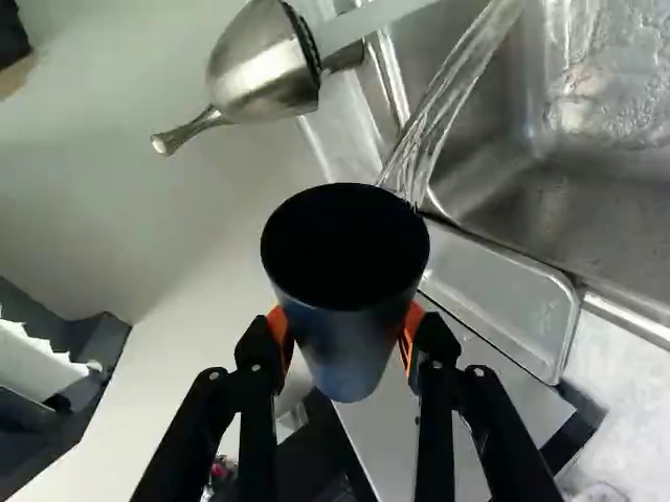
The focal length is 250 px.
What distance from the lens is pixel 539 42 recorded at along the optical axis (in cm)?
31.4

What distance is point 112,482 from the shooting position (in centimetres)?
53.6

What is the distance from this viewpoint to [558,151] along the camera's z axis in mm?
362

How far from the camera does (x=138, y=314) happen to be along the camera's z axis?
42.5cm

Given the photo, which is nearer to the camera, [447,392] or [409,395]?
[447,392]

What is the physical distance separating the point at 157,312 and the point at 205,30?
434mm

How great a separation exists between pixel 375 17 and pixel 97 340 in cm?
51.3

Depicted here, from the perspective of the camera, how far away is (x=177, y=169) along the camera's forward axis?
14.51 inches

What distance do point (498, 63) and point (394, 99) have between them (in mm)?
155

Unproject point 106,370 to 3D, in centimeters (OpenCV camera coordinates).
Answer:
(-33.5, 15.4, 34.5)

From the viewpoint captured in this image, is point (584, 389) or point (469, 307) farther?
point (469, 307)

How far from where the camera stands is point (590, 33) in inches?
10.85

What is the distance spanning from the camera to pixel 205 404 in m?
0.107

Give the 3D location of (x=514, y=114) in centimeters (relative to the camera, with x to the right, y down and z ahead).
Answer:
(25.4, -22.0, 37.1)

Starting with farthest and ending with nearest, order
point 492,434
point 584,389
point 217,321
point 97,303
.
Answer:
point 217,321, point 97,303, point 584,389, point 492,434

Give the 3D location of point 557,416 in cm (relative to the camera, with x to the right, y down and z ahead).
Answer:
(28.7, 21.1, 33.3)

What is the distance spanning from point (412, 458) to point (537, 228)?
1.187 ft

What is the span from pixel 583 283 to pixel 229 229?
48.3cm

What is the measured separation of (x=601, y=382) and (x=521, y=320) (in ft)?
0.350

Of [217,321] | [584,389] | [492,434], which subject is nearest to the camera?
[492,434]

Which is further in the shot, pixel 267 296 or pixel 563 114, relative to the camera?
pixel 267 296

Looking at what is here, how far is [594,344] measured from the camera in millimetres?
276

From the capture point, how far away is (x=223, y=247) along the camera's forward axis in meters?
0.441
